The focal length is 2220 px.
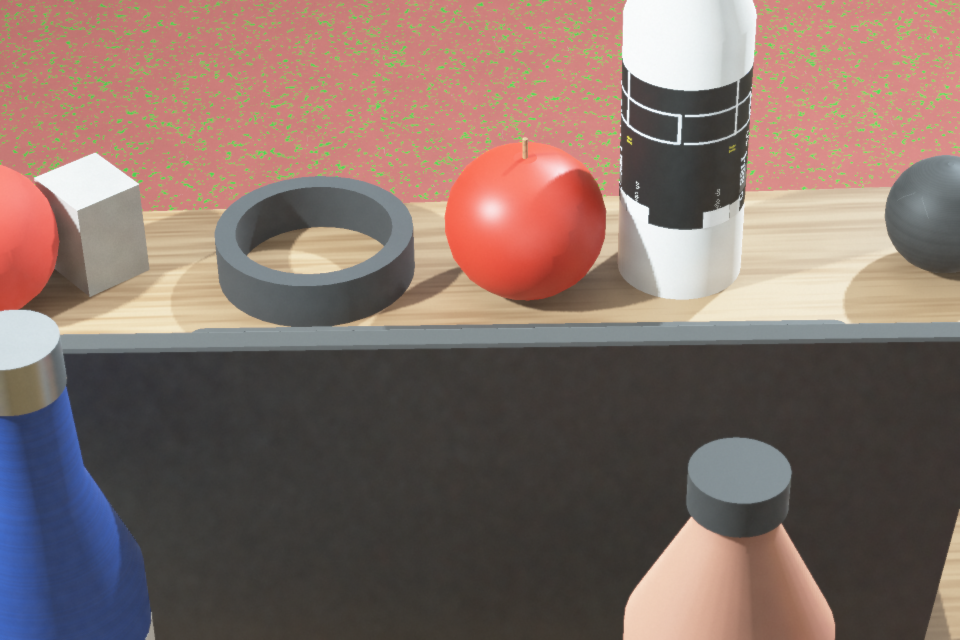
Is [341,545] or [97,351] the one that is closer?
[97,351]

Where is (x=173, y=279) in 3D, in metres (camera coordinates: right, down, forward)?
(-0.150, -0.020, 1.085)

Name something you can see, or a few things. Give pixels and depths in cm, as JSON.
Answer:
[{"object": "ball", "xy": [927, 214], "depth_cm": 104.4}]

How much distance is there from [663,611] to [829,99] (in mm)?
2026

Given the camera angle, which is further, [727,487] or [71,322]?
[71,322]

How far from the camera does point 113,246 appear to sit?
1070 millimetres

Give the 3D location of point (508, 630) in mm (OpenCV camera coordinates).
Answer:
(11, 119, 853)

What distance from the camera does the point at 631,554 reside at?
81.2 centimetres

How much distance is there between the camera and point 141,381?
73.0cm

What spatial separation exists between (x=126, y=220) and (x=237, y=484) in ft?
1.055

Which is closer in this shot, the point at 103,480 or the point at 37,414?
the point at 37,414

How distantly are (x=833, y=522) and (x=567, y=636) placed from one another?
0.121m

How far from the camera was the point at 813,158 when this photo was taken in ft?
8.278

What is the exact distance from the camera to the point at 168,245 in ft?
3.639

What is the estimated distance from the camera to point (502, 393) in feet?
2.414

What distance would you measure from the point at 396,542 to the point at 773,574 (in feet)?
0.626

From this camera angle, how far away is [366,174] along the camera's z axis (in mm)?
2511

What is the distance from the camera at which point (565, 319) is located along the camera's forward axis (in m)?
1.053
